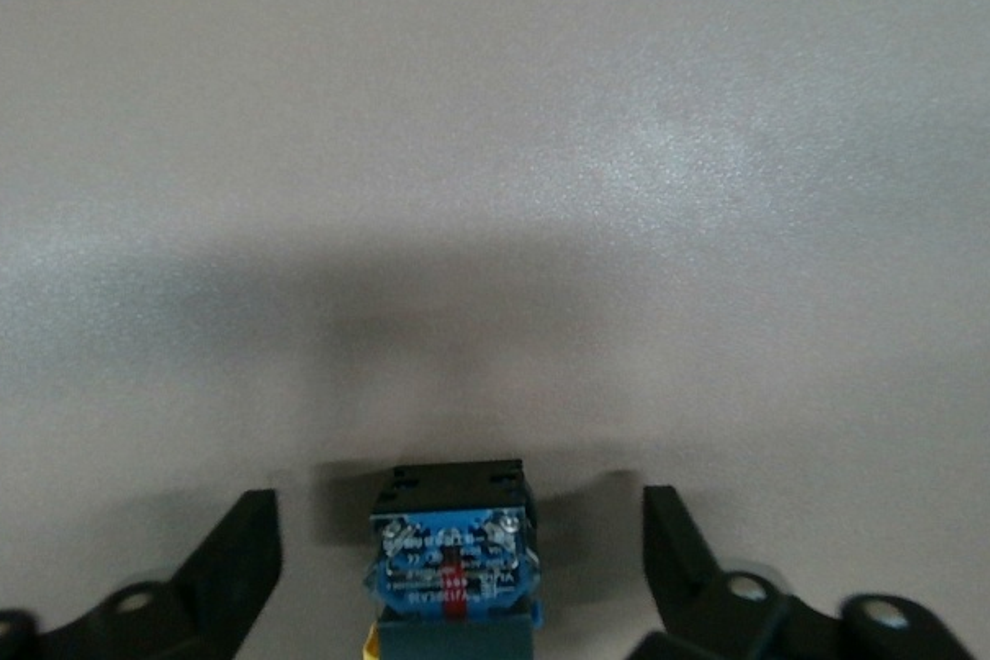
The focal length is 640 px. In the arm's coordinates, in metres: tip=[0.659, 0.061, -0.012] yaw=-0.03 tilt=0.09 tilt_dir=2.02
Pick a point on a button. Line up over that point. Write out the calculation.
Button: at (449, 549)
Going straight down, the gripper lands at: (461, 500)
Error right in the image ~ 0.001 m
Error up in the image ~ 0.004 m
Image right, in the arm's axes = (cos(yaw), sin(yaw)) = (cos(-0.03), sin(-0.03)) = (1.000, -0.030)
Image up, in the arm's axes = (-sin(yaw), cos(yaw)) = (0.030, 1.000)
Move = error right * image right + error up * image up = 0.001 * (1.000, -0.030) + 0.004 * (0.030, 1.000) = (0.001, 0.004) m
Goal = tip + move = (0.659, 0.061) + (0.001, 0.004) = (0.660, 0.065) m
Distance to move = sqrt(0.001**2 + 0.004**2) = 0.004 m
Lined up before the move (within 0.02 m)? 0.004 < 0.02, so yes
